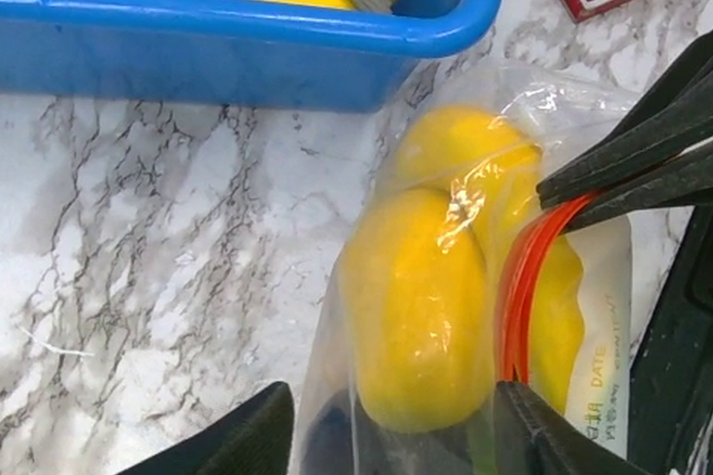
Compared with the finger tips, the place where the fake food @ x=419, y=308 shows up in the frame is higher.
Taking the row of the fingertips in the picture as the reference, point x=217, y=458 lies below it.
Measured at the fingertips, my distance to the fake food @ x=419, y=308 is 0.06 m.
